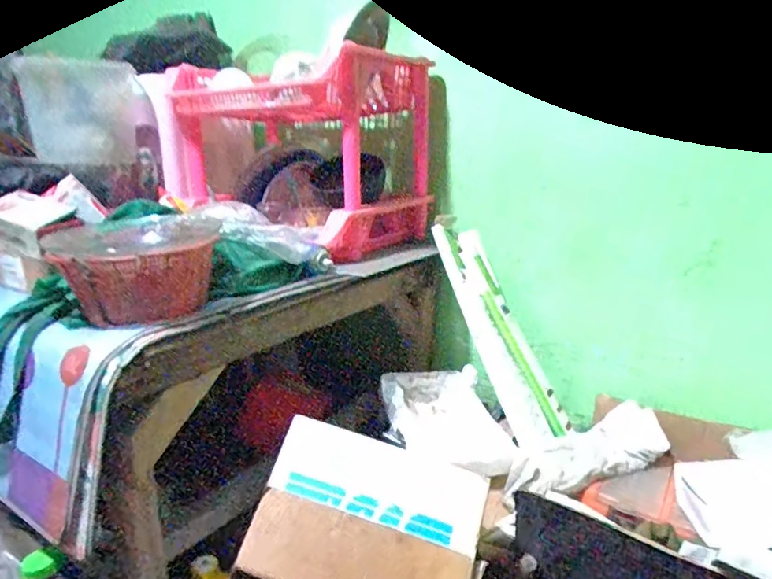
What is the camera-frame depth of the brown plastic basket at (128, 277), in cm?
70.9
